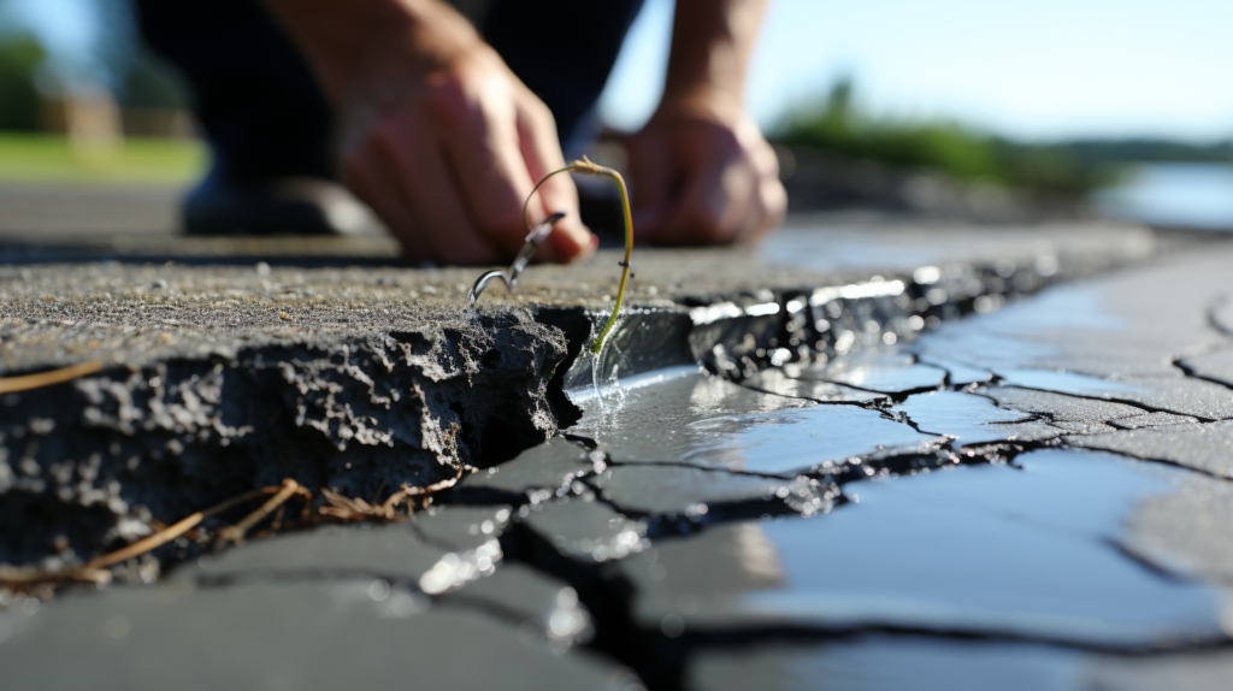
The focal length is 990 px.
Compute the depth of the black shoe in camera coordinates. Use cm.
~76 cm
